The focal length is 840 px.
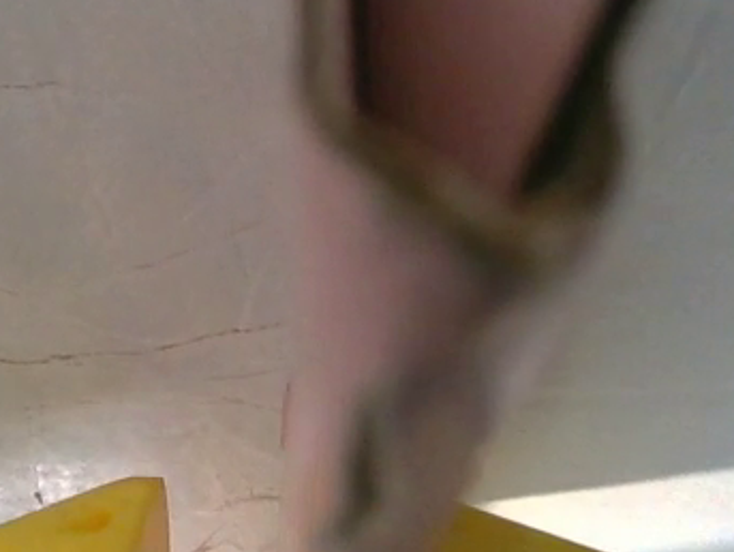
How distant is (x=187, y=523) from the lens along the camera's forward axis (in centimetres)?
11.8

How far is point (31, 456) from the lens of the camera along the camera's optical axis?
106 millimetres

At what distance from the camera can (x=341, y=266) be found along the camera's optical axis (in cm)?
11.2

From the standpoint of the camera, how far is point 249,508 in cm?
12.1

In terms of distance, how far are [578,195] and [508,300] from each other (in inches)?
0.72

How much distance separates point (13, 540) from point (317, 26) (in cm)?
6.7

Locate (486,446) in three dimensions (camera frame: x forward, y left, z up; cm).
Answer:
(13.2, -1.7, -2.5)

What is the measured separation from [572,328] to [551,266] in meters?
0.012

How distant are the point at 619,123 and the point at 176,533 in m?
0.085

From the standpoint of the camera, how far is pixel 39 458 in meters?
0.107

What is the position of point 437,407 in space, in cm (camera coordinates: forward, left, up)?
(12.5, -1.0, -1.9)

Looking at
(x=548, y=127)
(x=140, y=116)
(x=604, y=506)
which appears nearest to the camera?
(x=140, y=116)

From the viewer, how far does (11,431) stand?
0.342 ft

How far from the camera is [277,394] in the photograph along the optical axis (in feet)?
0.384

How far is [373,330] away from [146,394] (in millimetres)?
32

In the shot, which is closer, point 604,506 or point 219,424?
point 219,424

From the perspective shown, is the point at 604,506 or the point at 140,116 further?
the point at 604,506

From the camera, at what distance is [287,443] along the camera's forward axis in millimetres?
120

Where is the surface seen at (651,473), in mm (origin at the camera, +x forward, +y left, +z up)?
(148, -46, -32)

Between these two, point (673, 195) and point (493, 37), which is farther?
point (673, 195)

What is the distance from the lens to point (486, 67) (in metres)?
0.112

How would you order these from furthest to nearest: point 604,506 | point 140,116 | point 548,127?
1. point 604,506
2. point 548,127
3. point 140,116

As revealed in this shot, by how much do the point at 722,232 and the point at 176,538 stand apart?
0.094 m
